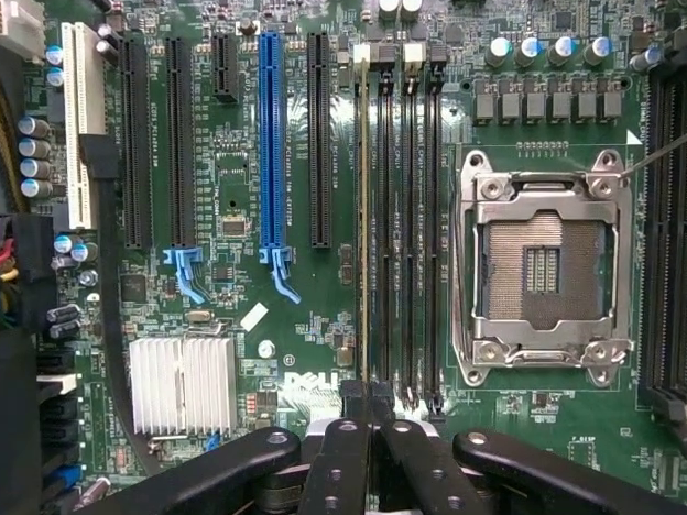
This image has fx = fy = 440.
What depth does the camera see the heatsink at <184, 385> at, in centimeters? The depth is 18.9 cm.
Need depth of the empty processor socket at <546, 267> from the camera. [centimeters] Its depth is about 18.7 cm.
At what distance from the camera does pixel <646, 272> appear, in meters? Approximately 0.184 m.
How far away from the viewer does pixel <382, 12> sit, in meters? Estimated at 0.182 m.
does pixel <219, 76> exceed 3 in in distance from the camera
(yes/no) yes
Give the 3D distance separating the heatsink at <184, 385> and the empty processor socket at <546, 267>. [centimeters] That's roughly 16.6 cm.
